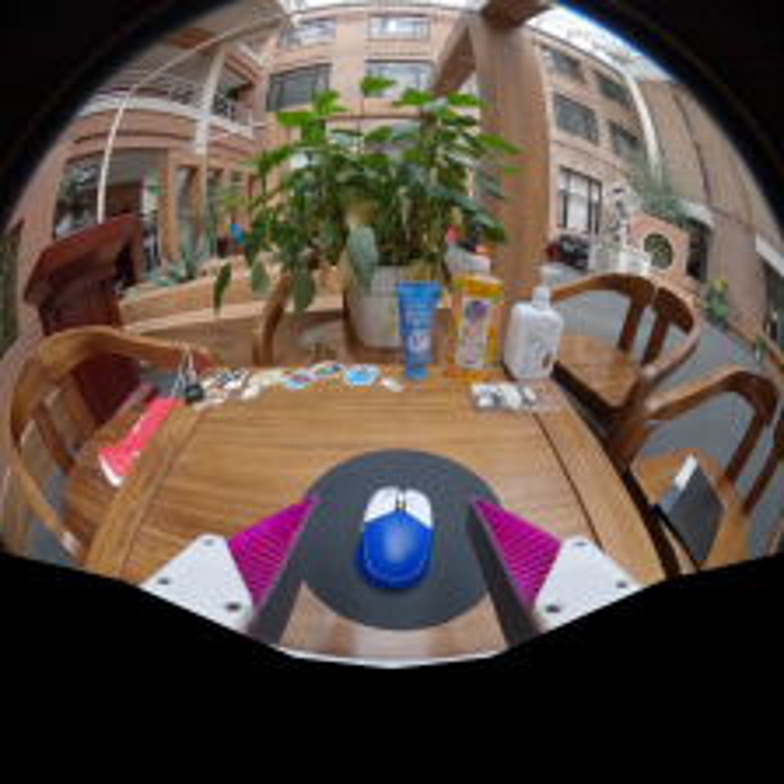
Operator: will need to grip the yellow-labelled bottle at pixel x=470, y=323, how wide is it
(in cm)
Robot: about 7.1 cm
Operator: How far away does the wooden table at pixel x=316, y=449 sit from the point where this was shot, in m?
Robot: about 0.368 m
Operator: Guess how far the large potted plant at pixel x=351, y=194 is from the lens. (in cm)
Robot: about 67.8 cm
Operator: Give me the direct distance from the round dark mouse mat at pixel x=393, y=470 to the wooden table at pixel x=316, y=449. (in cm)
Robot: about 10.2 cm
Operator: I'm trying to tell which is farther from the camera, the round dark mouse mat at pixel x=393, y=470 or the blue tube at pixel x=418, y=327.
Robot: the blue tube
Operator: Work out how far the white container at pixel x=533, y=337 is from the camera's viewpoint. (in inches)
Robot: about 18.1 in
